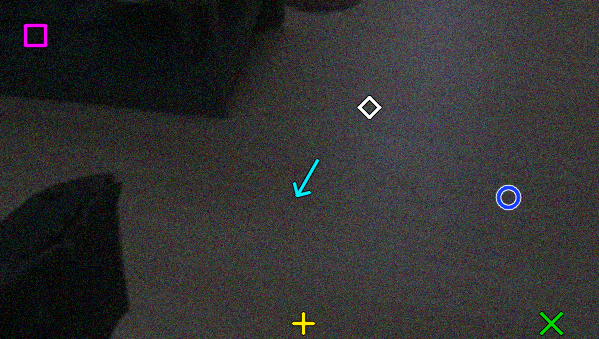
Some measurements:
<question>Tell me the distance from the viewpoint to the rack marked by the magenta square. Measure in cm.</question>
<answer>30.6 centimeters.</answer>
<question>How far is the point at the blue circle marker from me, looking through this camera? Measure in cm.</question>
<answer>Depth: 22.8 centimeters.</answer>
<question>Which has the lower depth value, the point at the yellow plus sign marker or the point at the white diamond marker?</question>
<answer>The point at the yellow plus sign marker is the nearer one.</answer>
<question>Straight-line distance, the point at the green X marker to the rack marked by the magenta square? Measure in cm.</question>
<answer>approx 26.4 centimeters</answer>
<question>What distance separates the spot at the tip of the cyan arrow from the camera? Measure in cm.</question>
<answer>Looks like 23.5 centimeters.</answer>
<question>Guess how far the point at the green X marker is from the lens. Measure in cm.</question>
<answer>The camera is 18.3 centimeters from the point at the green X marker.</answer>
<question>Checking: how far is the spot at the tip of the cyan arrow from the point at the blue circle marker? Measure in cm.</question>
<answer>Around 7.8 centimeters, point to point.</answer>
